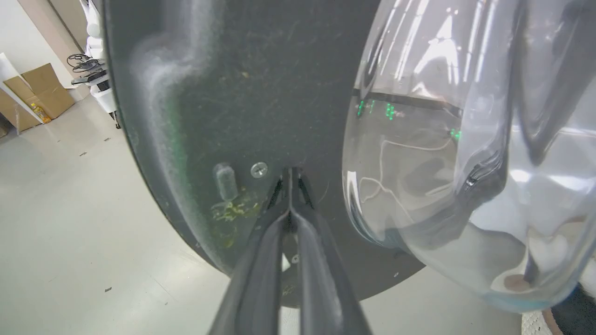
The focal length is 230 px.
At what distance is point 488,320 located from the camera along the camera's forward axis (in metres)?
0.425

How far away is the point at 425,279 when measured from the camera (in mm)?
516

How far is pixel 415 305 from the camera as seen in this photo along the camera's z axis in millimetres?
483

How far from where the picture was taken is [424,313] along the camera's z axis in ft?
1.533

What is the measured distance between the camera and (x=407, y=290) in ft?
1.676

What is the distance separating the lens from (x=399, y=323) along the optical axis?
46.9cm

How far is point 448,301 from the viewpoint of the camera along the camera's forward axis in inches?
18.56
